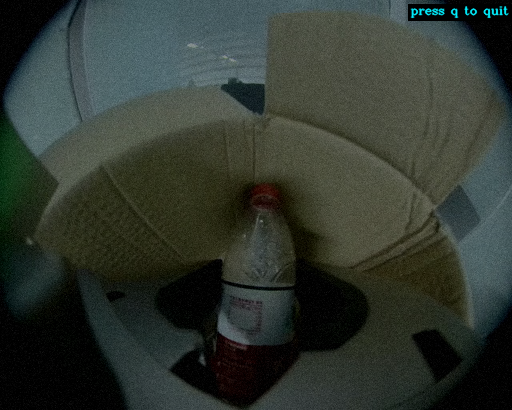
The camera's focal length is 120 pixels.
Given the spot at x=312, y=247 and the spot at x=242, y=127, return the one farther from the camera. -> spot at x=312, y=247
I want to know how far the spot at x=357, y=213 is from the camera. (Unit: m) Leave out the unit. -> 0.084
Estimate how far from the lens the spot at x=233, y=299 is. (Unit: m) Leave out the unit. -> 0.072
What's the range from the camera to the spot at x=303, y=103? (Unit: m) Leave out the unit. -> 0.070
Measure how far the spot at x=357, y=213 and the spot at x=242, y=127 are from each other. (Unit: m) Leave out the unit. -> 0.129
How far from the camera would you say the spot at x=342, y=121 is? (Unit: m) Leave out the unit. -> 0.060
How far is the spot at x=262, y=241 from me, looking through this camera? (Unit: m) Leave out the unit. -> 0.091
